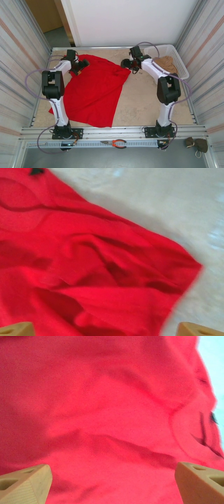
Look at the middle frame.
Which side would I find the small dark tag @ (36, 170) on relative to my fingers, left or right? Confirmed: left.
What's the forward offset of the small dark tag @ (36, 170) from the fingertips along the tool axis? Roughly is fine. Still 20 cm.
